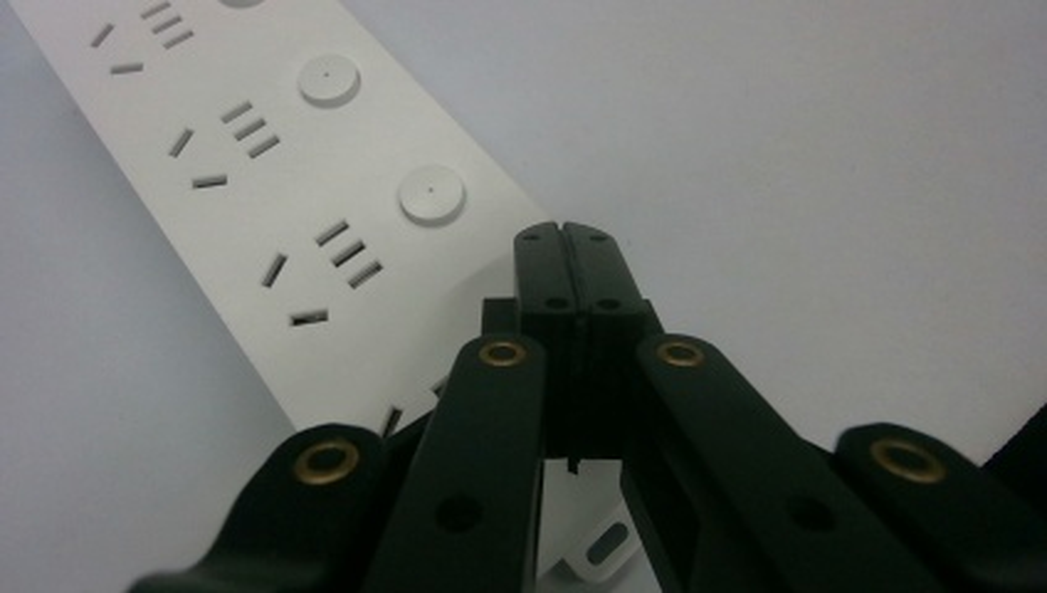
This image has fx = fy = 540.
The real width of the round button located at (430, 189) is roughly 15 mm.
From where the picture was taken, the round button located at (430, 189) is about 120 mm away.
